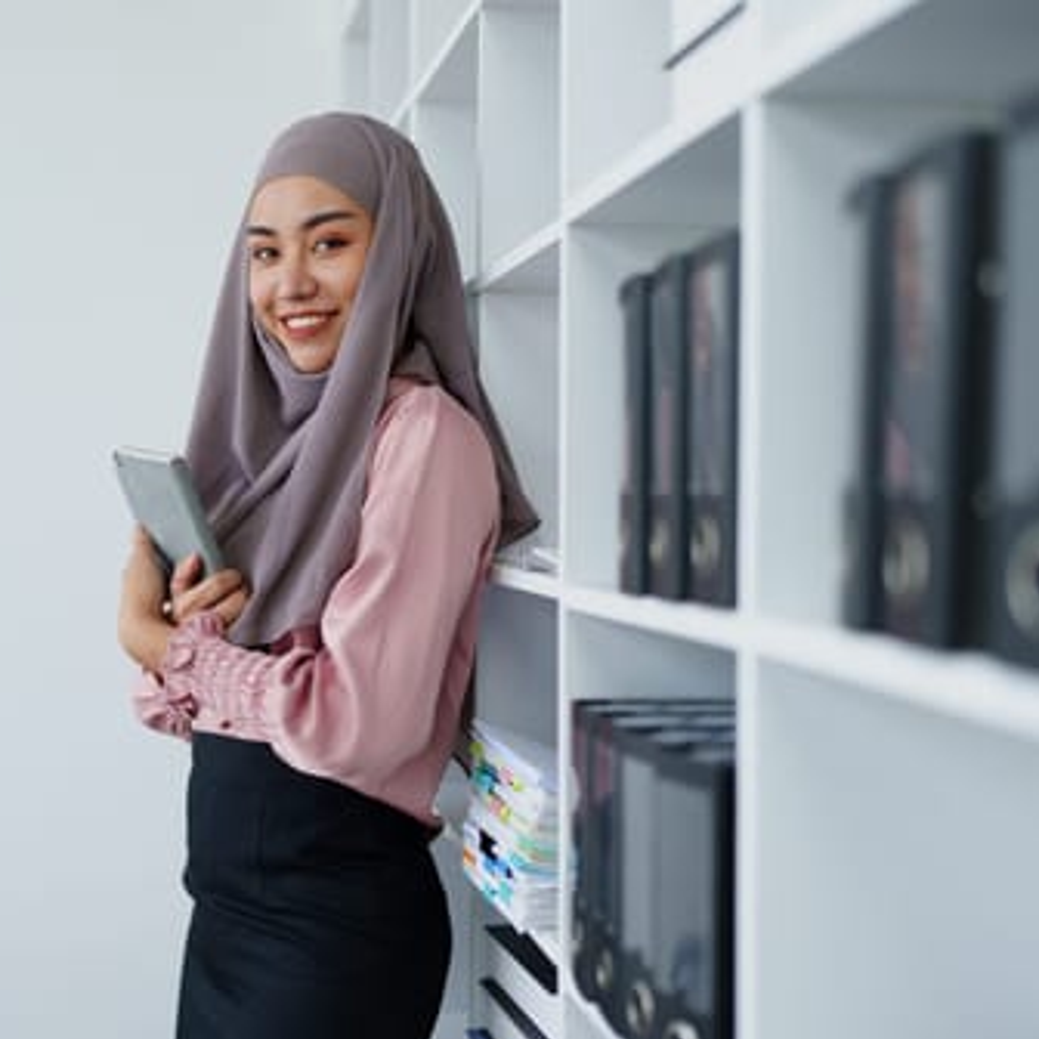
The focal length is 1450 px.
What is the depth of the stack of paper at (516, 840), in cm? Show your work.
Endpoints: (514, 734), (514, 927)
True span ≈ 20.1 cm
Span in pixels = 927 − 734 = 193 px
Distance = focal length × true span / span in pixels = 1450 × 20.1 / 193 = 151.0 cm
